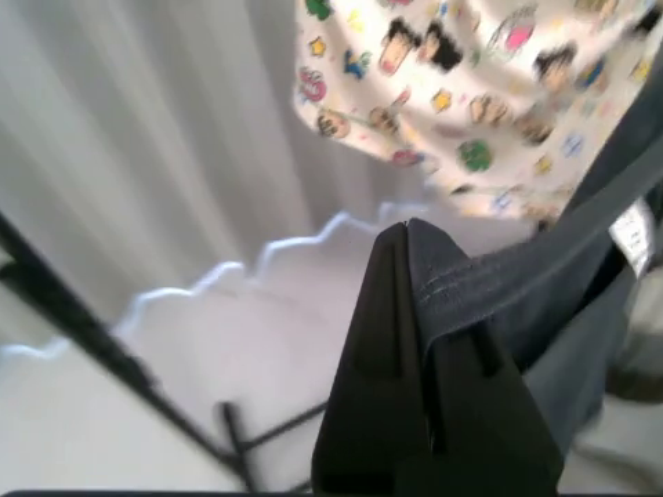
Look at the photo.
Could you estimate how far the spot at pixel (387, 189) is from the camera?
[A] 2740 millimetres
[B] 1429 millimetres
[B]
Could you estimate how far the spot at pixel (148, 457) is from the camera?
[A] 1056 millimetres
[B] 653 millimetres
[A]
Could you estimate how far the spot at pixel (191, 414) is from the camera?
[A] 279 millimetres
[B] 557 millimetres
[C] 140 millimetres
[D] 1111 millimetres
[D]
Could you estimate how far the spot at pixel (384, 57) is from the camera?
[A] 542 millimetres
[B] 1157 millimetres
[A]
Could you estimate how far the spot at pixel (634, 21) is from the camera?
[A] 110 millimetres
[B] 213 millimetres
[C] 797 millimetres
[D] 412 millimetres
[D]
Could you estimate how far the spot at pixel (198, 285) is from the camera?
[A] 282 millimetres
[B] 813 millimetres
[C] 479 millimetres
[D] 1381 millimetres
[D]
